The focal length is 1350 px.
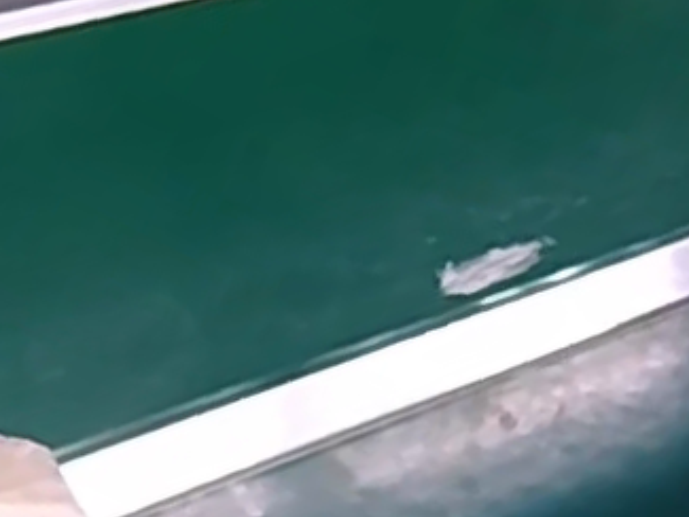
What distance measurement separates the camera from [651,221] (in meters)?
0.683

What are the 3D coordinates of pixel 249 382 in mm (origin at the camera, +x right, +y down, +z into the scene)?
(-40, 52, 570)

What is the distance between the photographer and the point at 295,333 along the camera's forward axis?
0.599 metres

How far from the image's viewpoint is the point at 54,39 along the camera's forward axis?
2.929 feet

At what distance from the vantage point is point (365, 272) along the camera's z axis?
0.640 m

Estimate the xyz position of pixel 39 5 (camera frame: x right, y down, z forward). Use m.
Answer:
(-0.211, -0.175, 0.923)

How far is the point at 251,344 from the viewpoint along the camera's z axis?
0.590 m

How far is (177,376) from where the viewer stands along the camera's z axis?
57.0 centimetres

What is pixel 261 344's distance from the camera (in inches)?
23.24

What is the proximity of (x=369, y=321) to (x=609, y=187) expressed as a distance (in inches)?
6.48

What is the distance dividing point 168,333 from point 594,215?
0.225 meters

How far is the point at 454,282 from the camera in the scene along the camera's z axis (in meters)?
0.629

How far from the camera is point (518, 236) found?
2.174ft

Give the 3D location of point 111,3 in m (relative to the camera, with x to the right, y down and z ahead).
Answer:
(-0.163, -0.178, 0.933)

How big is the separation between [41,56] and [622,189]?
39.3cm

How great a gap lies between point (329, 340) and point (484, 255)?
0.097m
